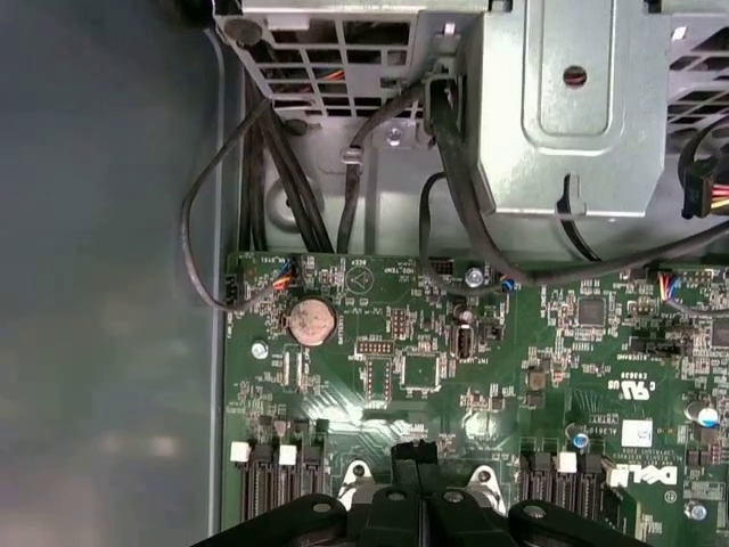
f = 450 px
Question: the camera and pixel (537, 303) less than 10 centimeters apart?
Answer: No

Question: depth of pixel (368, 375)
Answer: ~20.1 centimeters

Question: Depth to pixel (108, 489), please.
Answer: ~12.3 centimeters

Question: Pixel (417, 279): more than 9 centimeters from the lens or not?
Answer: Yes

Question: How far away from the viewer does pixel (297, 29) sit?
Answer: ~12.9 centimeters

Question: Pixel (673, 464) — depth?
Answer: ~19.6 centimeters

